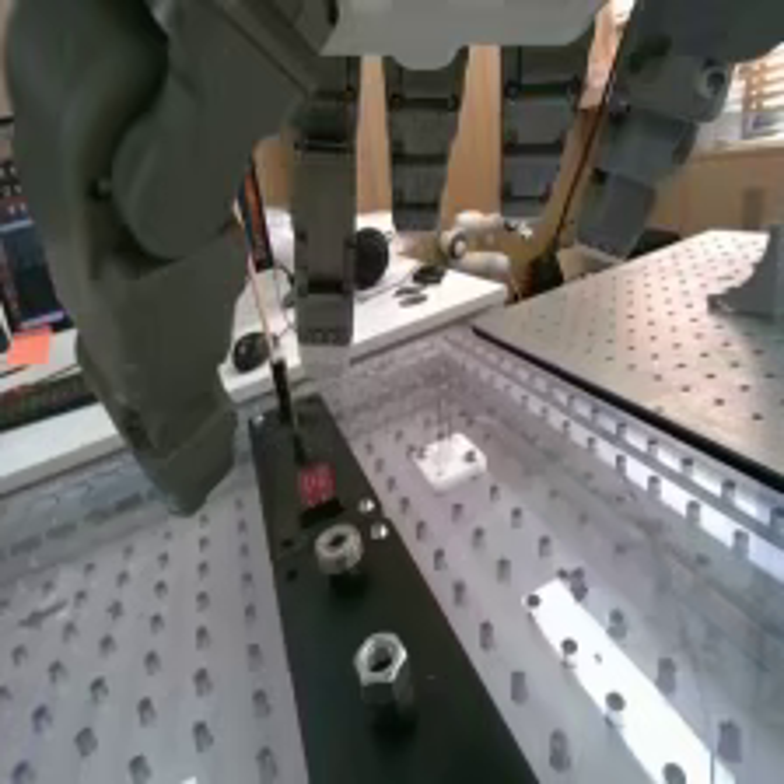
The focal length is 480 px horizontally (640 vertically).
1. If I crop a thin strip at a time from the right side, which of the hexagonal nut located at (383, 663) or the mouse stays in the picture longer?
the mouse
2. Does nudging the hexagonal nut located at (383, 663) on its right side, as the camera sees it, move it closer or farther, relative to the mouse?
closer
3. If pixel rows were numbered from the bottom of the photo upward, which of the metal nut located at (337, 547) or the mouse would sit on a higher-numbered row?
the mouse
